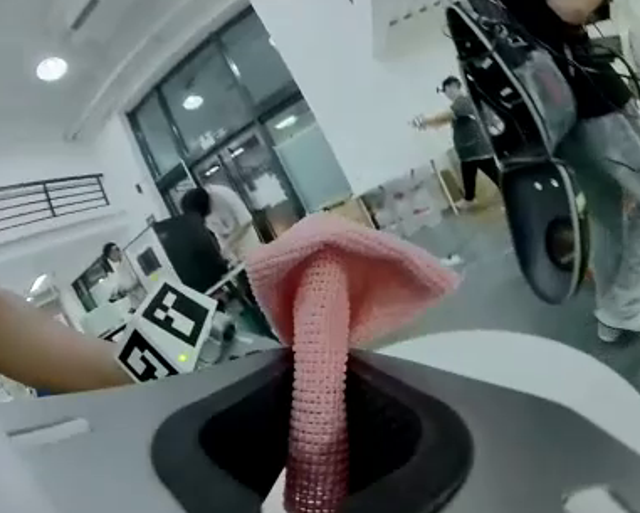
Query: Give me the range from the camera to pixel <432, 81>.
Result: 292 centimetres.
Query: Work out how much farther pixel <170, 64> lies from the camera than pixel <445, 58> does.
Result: 81 centimetres.
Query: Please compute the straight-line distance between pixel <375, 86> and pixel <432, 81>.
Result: 84 centimetres.
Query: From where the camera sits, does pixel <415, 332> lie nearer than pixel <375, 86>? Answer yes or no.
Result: Yes.
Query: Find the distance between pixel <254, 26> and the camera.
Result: 323 centimetres.
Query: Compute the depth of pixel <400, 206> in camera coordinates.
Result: 318 centimetres.
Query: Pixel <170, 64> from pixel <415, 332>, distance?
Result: 568 centimetres.
